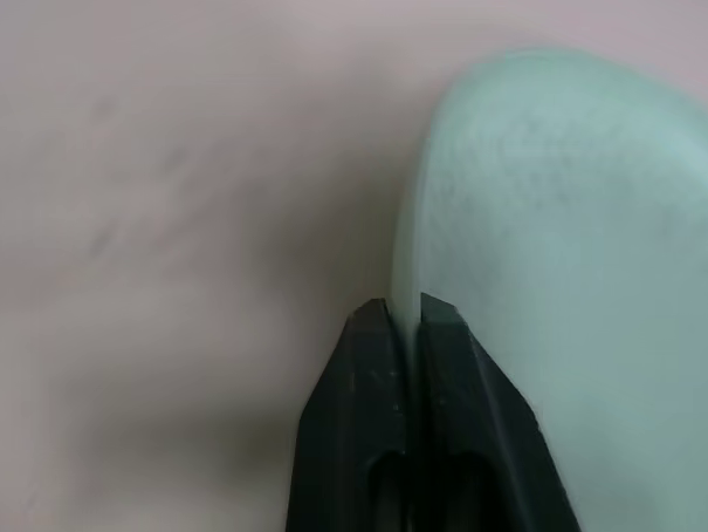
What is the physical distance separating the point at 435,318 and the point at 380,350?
0.014m

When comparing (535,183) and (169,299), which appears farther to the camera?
(535,183)

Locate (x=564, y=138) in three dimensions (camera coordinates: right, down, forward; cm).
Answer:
(6.7, -4.0, 14.6)

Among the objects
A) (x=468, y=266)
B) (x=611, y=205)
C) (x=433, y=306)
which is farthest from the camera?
(x=611, y=205)

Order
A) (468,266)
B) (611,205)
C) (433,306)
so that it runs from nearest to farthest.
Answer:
(433,306)
(468,266)
(611,205)

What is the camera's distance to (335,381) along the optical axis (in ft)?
0.219

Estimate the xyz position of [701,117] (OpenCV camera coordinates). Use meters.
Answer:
(0.130, -0.056, 0.171)

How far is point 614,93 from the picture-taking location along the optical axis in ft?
0.506

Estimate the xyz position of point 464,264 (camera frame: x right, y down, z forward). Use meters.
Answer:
(0.028, 0.000, 0.119)

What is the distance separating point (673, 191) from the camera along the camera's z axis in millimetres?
164

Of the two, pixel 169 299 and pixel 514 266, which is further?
pixel 514 266

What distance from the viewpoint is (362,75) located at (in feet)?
0.413

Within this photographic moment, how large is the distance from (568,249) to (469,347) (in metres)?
0.085

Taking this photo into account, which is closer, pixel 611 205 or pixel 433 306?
pixel 433 306

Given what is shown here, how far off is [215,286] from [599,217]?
122 millimetres

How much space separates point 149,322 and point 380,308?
5.0cm

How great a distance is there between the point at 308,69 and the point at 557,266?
90 millimetres

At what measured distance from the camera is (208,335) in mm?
99

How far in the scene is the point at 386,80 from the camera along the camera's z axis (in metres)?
0.127

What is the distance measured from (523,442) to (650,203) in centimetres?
13.6

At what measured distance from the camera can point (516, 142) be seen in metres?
0.137

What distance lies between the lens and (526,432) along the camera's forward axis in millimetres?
62

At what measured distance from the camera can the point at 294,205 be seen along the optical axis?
11.1 centimetres
